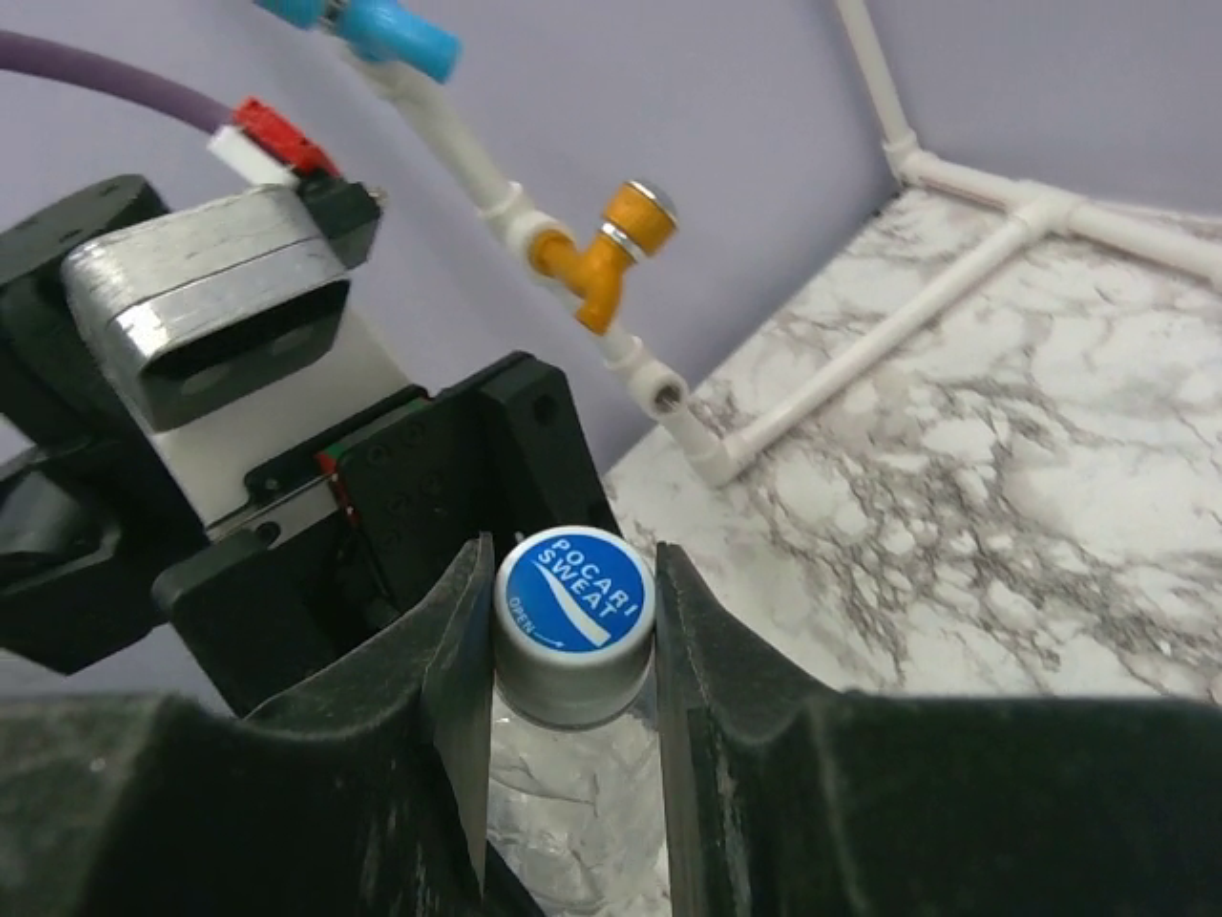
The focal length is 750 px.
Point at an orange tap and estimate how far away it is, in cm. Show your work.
Position in the image: (638, 218)
Edges: (569, 287), (641, 182)
Span in pixels = √((641 - 569)² + (287 - 182)²) = 127 px
Real span ≈ 6.8 cm
Distance from the camera = focal length · real span / span in pixels = 750 · 6.8 / 127 = 40.2 cm
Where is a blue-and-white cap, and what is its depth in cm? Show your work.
Position in the image: (575, 587)
Edges: (574, 526), (574, 726)
Span in pixels = 726 - 526 = 200 px
Real span ≈ 3.5 cm
Distance from the camera = focal length · real span / span in pixels = 750 · 3.5 / 200 = 13.1 cm
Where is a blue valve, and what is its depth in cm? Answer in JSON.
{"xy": [379, 29], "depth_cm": 30.1}
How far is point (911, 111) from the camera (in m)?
0.742
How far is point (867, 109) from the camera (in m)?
0.764
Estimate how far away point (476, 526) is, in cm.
19.9
